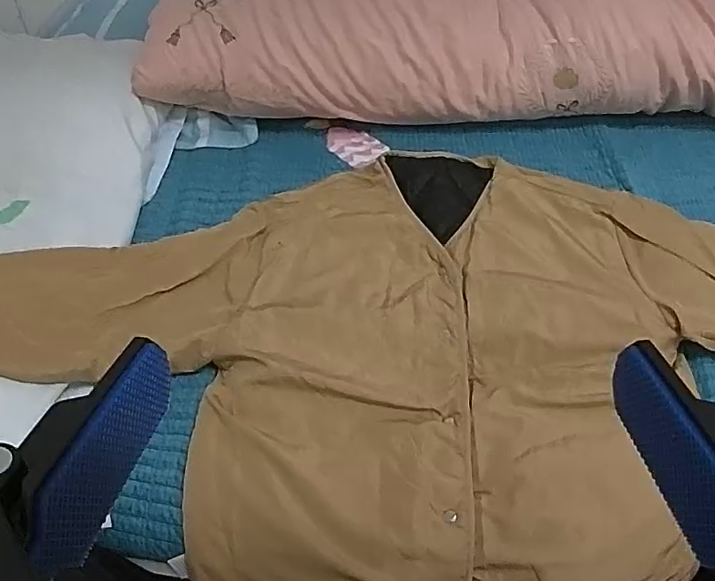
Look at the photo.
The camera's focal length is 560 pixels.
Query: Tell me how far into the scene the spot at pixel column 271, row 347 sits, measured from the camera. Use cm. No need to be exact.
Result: 53 centimetres
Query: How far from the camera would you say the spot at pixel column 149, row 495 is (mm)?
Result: 483 millimetres
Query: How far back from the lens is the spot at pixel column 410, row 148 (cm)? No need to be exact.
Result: 73 centimetres
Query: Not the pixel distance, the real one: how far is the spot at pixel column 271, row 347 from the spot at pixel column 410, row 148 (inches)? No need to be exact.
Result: 14 inches
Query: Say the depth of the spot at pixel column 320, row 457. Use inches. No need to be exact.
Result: 19 inches
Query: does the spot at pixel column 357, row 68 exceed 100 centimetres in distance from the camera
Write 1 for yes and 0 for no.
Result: 0
